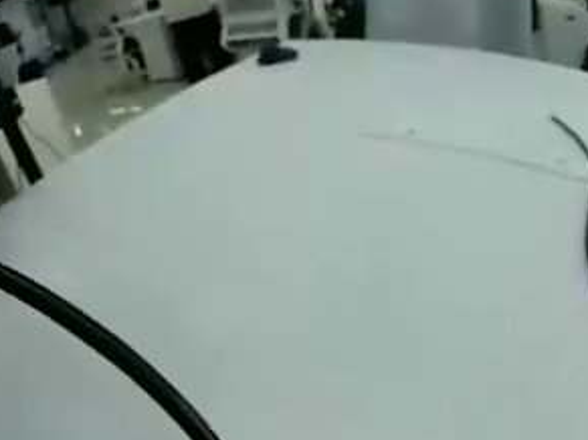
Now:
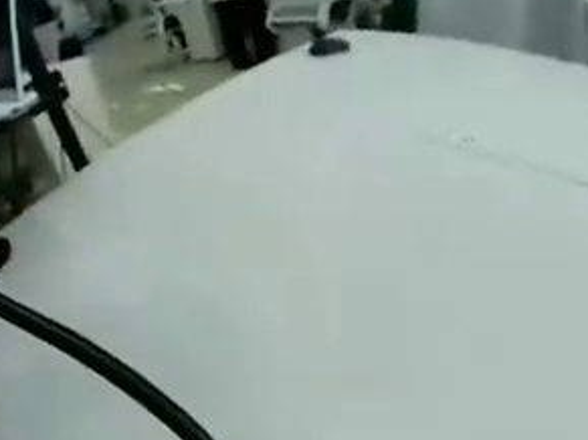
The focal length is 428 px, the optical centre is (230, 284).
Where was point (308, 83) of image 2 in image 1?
[259, 89]
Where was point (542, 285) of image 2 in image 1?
[490, 258]
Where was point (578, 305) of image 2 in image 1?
[530, 274]
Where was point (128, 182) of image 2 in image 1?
[80, 191]
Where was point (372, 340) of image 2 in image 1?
[316, 318]
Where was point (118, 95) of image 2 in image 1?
[78, 117]
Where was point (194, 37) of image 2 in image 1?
[153, 58]
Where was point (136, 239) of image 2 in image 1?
[86, 241]
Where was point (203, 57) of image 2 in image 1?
[161, 77]
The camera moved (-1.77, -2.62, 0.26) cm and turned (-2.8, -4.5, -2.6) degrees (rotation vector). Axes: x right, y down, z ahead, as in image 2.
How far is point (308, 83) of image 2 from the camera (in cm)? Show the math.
Match in image 1: (259, 89)
Lens distortion: too large to triangulate
Depth by eye ≈ 71.1 cm
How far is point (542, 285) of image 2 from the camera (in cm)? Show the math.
Match in image 1: (490, 258)
Lens distortion: too large to triangulate
Depth by eye ≈ 27.7 cm
